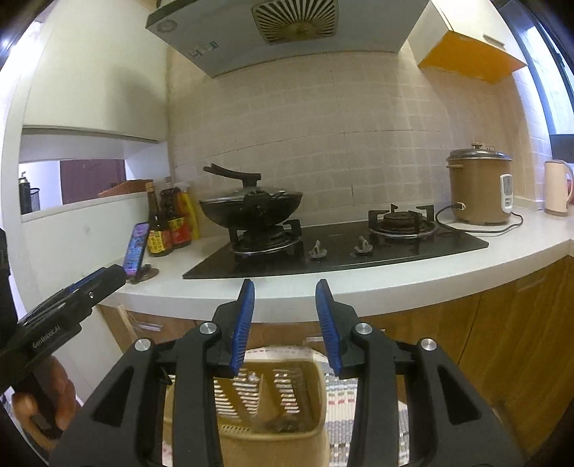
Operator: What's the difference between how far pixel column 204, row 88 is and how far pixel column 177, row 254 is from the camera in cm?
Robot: 11.5
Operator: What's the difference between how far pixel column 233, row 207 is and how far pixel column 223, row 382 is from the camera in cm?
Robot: 34.9
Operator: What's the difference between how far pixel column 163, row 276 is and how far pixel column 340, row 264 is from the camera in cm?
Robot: 8.0
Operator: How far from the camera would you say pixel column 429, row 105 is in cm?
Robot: 69.8
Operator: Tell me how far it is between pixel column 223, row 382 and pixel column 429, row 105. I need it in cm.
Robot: 112.1
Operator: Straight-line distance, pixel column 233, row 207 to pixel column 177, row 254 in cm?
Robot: 34.7
